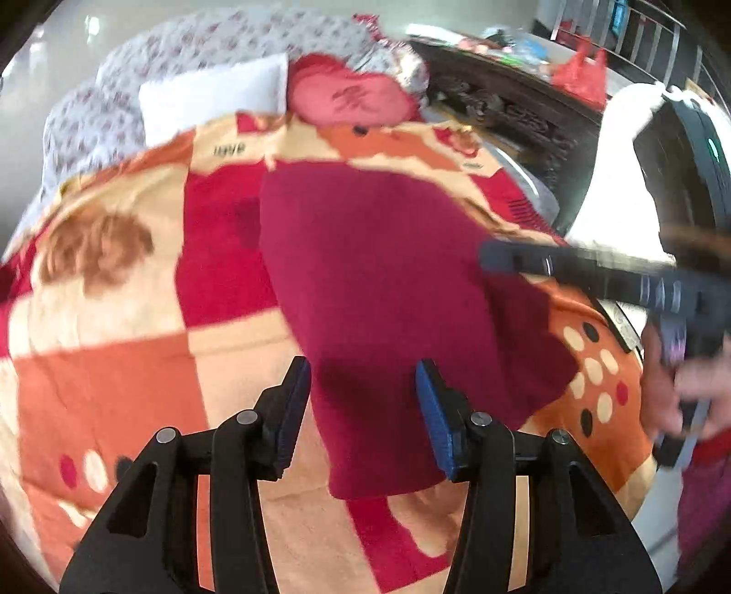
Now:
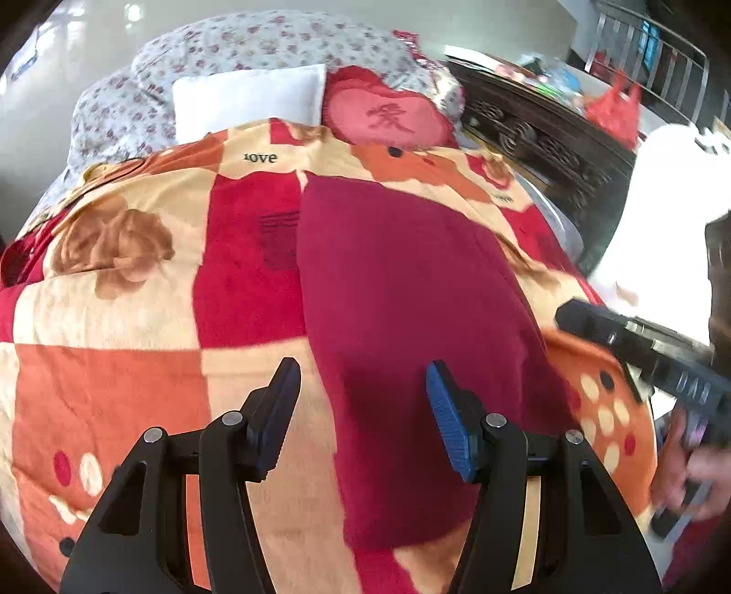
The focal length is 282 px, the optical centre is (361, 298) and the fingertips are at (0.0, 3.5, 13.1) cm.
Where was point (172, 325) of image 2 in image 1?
[158, 313]
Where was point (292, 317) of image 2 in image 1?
[270, 290]
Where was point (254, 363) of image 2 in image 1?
[237, 336]
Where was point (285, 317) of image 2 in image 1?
[264, 291]
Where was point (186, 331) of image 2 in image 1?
[172, 317]
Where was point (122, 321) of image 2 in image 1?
[111, 317]
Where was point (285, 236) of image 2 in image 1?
[260, 220]
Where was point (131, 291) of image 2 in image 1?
[117, 287]
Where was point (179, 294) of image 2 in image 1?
[163, 284]
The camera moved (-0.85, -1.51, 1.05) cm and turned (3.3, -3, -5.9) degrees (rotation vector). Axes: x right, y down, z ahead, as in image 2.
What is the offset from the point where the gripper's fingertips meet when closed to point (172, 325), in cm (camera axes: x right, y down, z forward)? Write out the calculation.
Same point in image 1: (158, 313)
Lens distortion: too large to triangulate
Depth ≈ 18.5 cm
Right of the camera ≈ -14.9 cm
Down from the camera ≈ 2.1 cm
Offset = (right, down, depth) - fingertips = (-14.9, 2.1, 18.5) - (0.0, 3.5, 13.1) = (-14.9, -1.4, 5.4) cm
If I closed now, would that point be between the fingertips? no
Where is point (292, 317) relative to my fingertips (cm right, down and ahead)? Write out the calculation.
Same point in image 1: (270, 290)
Lens distortion: too large to triangulate
Depth ≈ 20.4 cm
Right of the camera = (x - centre x) × depth / focal length = (292 - 361) × 20.4 / 282 = -5.0 cm
Down from the camera = (y - centre y) × depth / focal length = (317 - 298) × 20.4 / 282 = 1.4 cm
Offset = (right, down, depth) - fingertips = (-5.0, 1.4, 20.4) - (0.0, 3.5, 13.1) = (-5.0, -2.1, 7.3) cm
If I closed now, would that point be between the fingertips? no
